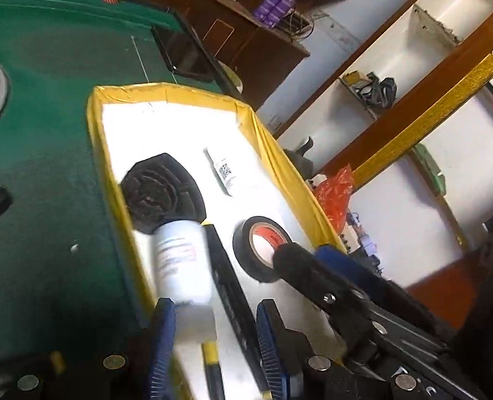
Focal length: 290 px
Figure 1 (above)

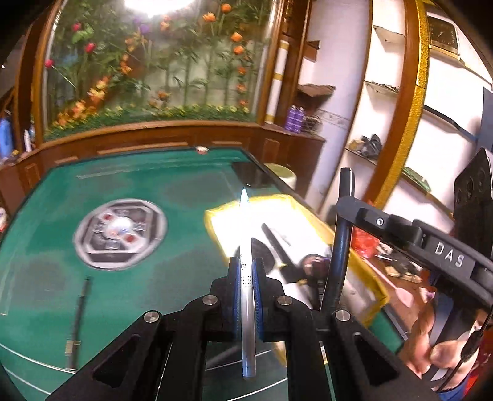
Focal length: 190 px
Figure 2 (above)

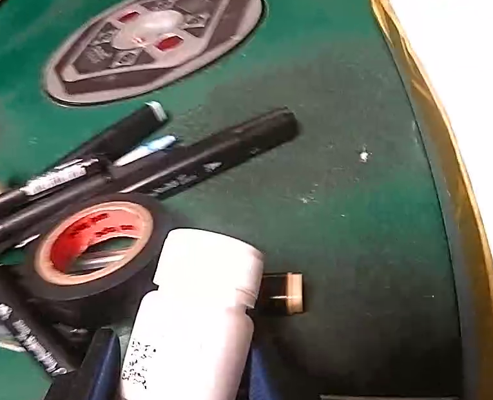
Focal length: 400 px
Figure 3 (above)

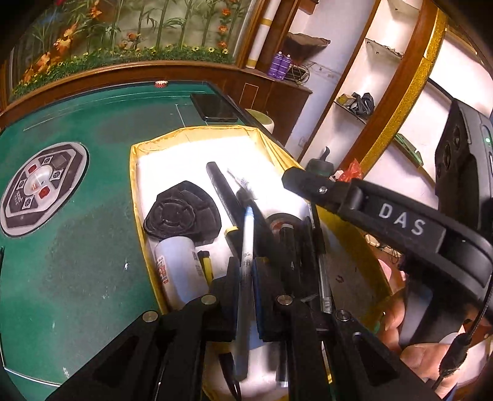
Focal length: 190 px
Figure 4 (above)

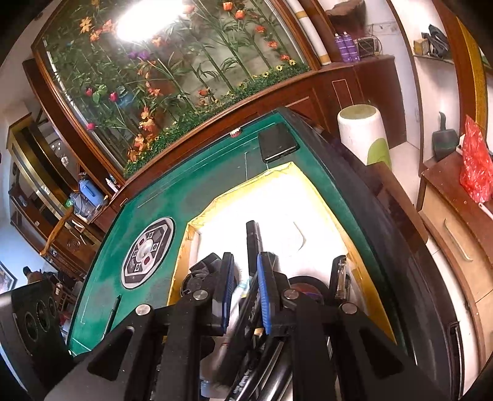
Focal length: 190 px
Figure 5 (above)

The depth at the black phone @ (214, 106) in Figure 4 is 38.0 cm.
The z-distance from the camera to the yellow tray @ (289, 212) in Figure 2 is 38.2 cm.
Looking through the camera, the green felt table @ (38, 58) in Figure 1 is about 24.2 cm away.
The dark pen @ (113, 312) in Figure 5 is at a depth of 28.0 cm.
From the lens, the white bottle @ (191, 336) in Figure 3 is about 9.3 cm away.
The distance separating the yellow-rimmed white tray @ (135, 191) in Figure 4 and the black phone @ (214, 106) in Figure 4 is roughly 32.0 cm.
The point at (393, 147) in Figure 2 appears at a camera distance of 84.0 cm.
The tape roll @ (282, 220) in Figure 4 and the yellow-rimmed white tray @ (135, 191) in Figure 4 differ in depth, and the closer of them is the yellow-rimmed white tray.
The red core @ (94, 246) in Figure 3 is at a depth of 16.4 cm.
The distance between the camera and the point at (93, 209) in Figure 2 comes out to 32.2 cm.
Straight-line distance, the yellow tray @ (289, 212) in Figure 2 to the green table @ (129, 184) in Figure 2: 39.7 cm.
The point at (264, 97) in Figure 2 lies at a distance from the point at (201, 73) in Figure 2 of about 51.8 cm.
